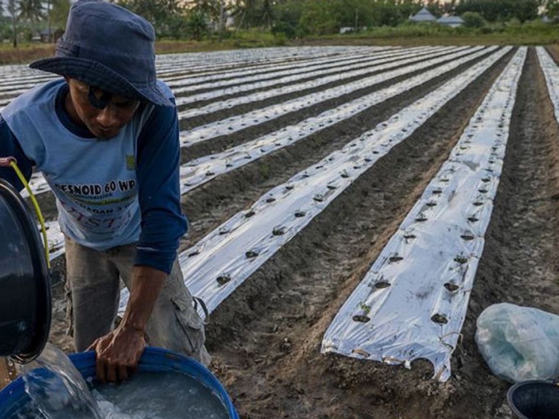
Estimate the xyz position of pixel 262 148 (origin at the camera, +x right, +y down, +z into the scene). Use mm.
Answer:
(-191, -679, 6285)

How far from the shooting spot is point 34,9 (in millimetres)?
49006

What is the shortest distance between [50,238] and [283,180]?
7.90 ft

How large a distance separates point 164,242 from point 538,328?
6.17 ft

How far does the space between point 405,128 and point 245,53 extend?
1674 centimetres

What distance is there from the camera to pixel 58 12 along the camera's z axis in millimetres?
43006

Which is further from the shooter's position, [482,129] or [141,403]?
[482,129]

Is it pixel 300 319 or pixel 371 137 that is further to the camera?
pixel 371 137

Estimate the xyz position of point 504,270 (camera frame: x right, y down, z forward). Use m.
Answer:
(1.46, 0.40, 3.80)

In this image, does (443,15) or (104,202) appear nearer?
(104,202)

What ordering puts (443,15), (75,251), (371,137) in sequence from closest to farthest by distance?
(75,251) → (371,137) → (443,15)

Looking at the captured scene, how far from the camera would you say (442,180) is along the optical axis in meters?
5.20

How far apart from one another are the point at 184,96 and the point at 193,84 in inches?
71.3

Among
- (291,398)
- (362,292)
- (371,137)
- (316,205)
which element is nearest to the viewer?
(291,398)

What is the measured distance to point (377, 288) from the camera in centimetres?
318

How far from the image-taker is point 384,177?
228 inches

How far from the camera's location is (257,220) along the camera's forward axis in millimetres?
4201

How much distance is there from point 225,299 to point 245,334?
0.77ft

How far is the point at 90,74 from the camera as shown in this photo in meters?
1.29

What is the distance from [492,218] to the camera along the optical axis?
178 inches

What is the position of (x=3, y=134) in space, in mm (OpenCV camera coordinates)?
(-784, -214, 1576)

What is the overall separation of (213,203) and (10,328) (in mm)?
3630

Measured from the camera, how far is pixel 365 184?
541 centimetres
